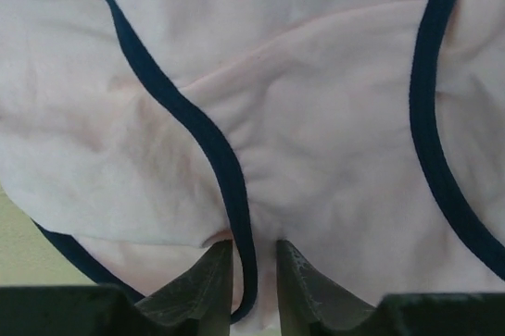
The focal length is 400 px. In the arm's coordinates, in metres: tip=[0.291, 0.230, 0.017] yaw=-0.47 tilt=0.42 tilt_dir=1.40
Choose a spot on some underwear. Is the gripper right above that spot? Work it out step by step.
Underwear: at (349, 89)
Spot straight below the gripper: (253, 246)
Offset right in the picture ≈ 0.030 m
Offset up in the picture ≈ 0.058 m
Picture right, in the arm's axes = (cos(yaw), sin(yaw)) = (cos(-0.47), sin(-0.47)) = (0.892, -0.453)
Picture up, in the arm's axes = (-sin(yaw), cos(yaw)) = (0.453, 0.892)
Move = offset right × picture right + offset up × picture up = 0.030 × (0.892, -0.453) + 0.058 × (0.453, 0.892) = (0.053, 0.038) m
Target = tip + move = (0.291, 0.230) + (0.053, 0.038) = (0.344, 0.268) m
Length of the move = √(0.053² + 0.038²) = 0.065 m
Lined up (within 0.02 m)? 0.065 ≥ 0.02, so no
